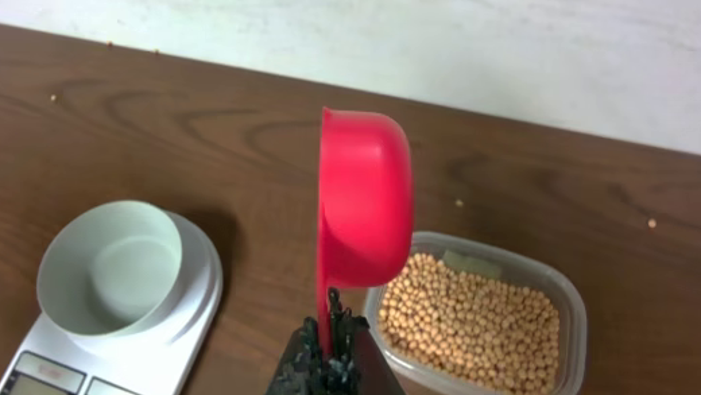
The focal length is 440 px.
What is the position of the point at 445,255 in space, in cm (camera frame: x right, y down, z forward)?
(8.1, 5.0, 38.1)

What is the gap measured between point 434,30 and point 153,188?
0.352 m

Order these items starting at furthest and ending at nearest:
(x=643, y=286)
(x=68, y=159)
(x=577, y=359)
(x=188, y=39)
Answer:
(x=188, y=39) > (x=68, y=159) > (x=643, y=286) > (x=577, y=359)

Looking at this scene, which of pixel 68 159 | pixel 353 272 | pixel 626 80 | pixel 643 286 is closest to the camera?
pixel 353 272

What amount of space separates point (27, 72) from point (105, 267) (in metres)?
0.382

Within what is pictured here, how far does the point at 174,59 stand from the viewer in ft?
1.921

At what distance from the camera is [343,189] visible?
0.325 feet

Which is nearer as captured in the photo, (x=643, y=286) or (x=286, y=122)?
(x=643, y=286)

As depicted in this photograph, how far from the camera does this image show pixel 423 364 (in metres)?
0.325

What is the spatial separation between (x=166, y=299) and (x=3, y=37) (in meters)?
0.567

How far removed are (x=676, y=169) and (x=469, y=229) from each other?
0.819ft

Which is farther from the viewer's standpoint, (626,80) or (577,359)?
(626,80)

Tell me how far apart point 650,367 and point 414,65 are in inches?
14.60

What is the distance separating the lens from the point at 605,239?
459 millimetres

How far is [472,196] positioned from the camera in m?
0.481

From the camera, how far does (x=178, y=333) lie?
36.3 centimetres

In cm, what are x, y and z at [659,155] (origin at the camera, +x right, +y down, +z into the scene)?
(34.8, -4.7, 51.7)

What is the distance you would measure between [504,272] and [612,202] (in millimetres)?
191

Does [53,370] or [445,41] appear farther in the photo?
[445,41]

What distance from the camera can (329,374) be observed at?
0.077 m

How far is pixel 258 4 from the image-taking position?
19.23 inches

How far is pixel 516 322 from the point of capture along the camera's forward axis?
0.359 m

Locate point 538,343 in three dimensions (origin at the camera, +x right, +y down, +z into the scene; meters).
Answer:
(0.146, 0.113, 0.348)
